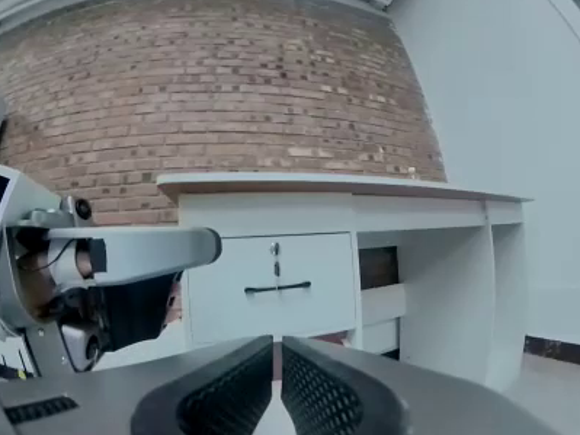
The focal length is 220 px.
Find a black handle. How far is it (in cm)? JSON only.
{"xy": [305, 284], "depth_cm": 37.4}
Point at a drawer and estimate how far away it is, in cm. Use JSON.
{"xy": [226, 310], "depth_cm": 35.4}
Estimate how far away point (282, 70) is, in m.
1.056
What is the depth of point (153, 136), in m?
0.885
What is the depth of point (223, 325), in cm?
35.0
